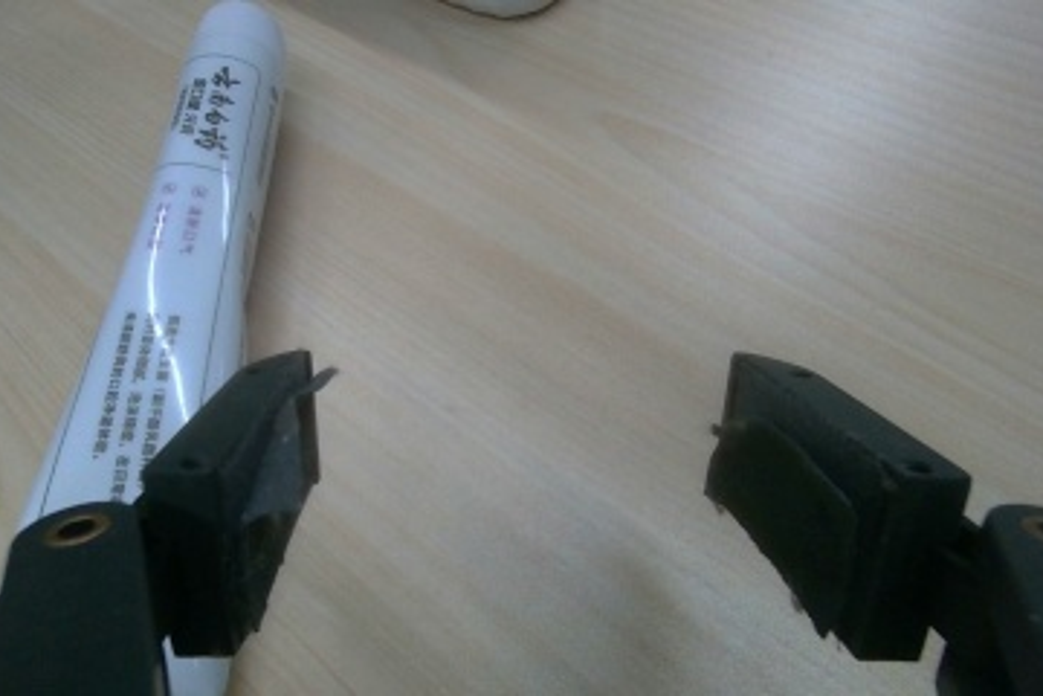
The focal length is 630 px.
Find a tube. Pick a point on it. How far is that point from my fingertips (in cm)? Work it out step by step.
Where the fingertips would meet: at (509, 384), depth ≈ 11.2 cm
Tube: at (169, 352), depth ≈ 13.3 cm
Forward = object depth - fingertip depth = 13.3 - 11.2 = 2.1 cm
Right of the fingertips ≈ -7.0 cm
Down from the fingertips ≈ -0.6 cm
Total distance = sqrt(forward^2 + right^2 + down^2) = sqrt(2.1^2 + (-7.0)^2 + (-0.6)^2) = 7.3 cm
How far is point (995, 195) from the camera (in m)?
0.185
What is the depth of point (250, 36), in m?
0.185
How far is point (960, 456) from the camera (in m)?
0.143
